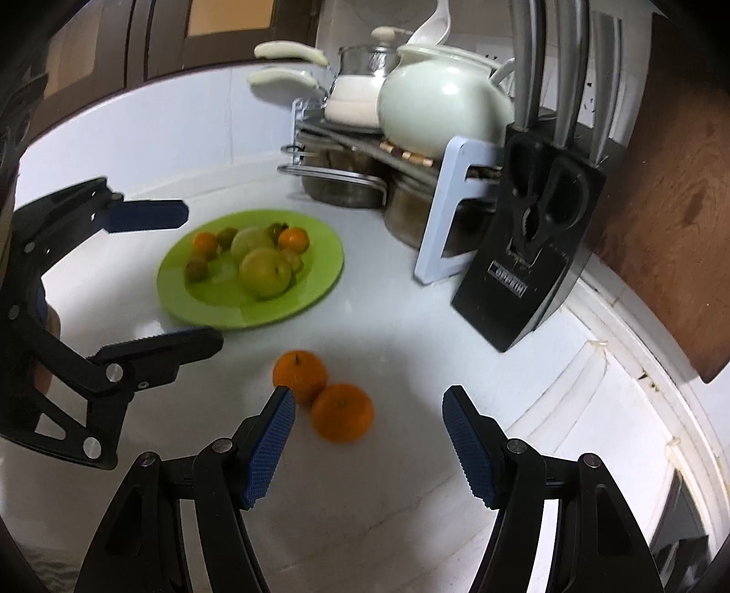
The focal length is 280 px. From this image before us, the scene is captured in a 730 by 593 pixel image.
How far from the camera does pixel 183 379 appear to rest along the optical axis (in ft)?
0.633

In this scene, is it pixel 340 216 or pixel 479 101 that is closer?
pixel 479 101

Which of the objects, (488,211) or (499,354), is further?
(488,211)

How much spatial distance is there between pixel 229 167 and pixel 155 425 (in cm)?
47.2

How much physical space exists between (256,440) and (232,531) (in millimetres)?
36

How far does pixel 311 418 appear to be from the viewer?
0.175 meters

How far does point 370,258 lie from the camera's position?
343mm

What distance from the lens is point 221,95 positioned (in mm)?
334

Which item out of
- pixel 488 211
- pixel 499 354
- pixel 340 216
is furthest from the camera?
pixel 340 216

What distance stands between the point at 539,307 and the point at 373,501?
0.677ft

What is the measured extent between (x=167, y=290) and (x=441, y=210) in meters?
0.284

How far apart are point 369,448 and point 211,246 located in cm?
27.6

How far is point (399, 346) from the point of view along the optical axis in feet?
0.829

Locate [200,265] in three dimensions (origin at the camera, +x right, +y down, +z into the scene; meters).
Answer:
(-0.183, -0.052, 0.259)

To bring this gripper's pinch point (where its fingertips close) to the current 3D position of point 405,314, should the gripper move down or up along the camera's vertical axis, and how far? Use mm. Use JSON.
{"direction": "up", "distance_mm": 36}

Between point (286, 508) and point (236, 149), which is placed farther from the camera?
point (236, 149)

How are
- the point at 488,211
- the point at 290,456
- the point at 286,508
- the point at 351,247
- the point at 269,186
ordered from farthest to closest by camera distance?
the point at 269,186 > the point at 351,247 > the point at 488,211 > the point at 290,456 > the point at 286,508

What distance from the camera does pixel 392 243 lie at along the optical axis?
1.226 ft

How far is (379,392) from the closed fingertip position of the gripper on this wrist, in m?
0.091

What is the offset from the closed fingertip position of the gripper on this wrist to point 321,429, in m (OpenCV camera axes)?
(-0.033, 0.038, 0.040)

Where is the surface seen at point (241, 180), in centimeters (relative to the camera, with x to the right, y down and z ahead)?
(-25.4, -26.3, 46.9)

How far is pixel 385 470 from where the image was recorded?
0.567 feet

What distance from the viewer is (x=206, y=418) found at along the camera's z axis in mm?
175

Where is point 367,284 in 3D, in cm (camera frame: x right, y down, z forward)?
(-0.3, -3.2, 30.7)

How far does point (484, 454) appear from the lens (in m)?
0.069

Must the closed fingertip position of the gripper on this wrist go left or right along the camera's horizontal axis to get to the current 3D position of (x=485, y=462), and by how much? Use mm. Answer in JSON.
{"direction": "right", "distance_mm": 31}

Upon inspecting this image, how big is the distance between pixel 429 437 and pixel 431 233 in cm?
18.1
